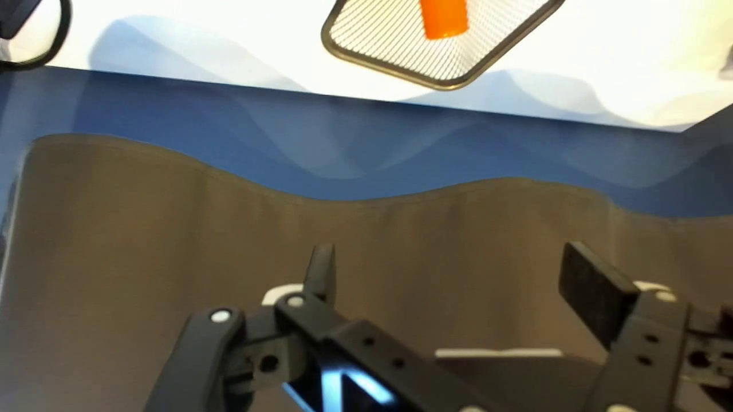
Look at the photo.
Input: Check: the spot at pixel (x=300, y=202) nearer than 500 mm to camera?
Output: yes
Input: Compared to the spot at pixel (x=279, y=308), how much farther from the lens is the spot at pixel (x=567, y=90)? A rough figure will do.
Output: 328 mm
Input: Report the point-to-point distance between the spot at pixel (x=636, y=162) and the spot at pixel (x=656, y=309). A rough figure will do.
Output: 509 mm
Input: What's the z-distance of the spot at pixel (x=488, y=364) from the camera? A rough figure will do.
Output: 92 mm
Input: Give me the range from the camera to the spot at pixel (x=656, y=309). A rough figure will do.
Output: 107 mm
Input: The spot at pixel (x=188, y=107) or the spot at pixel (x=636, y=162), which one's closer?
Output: the spot at pixel (x=188, y=107)
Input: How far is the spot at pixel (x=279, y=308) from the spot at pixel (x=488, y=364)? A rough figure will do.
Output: 54 mm
